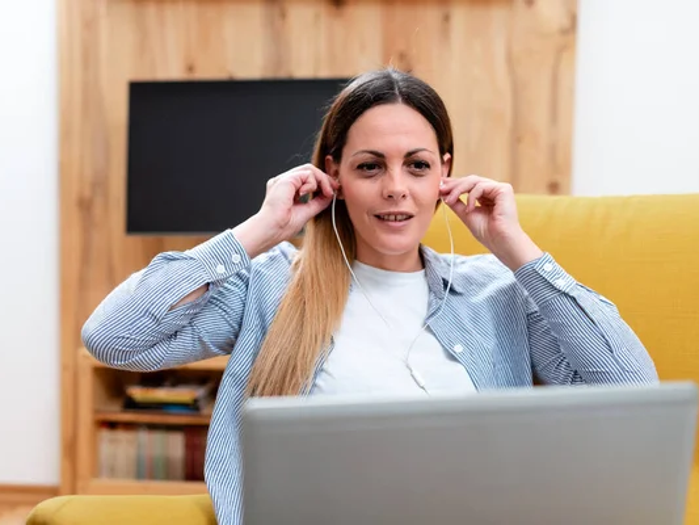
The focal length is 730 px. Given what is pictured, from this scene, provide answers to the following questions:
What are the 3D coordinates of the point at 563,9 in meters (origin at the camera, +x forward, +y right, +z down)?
(2.36, 0.70, -0.82)

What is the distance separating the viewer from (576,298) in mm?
1146

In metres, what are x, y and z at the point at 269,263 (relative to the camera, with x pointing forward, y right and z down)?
(1.31, -0.14, 0.00)

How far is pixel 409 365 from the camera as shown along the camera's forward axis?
119 cm

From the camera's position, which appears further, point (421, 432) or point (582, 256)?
point (582, 256)

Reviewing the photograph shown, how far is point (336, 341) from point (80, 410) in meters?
1.49

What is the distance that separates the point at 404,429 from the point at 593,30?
2241 mm

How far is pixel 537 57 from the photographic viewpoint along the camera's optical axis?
7.82 feet

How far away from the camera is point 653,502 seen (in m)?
0.55

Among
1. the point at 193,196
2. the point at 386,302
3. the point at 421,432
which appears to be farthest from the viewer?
the point at 193,196

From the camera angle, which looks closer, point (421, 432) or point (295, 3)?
point (421, 432)

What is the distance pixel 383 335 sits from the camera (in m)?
1.23

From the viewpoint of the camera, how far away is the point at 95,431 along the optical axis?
240 cm

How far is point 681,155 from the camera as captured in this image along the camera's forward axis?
2.37 meters

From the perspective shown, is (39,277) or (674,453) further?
(39,277)

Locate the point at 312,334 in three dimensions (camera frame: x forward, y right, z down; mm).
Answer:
(1188, -60, 117)

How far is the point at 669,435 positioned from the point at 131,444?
2.13 m

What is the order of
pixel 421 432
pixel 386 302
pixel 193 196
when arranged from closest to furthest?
1. pixel 421 432
2. pixel 386 302
3. pixel 193 196

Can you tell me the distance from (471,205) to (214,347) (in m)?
0.51

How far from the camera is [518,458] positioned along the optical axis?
0.52 metres

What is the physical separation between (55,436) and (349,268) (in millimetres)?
1837

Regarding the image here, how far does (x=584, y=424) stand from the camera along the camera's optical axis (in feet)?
1.68

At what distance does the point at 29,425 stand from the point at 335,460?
8.15 feet
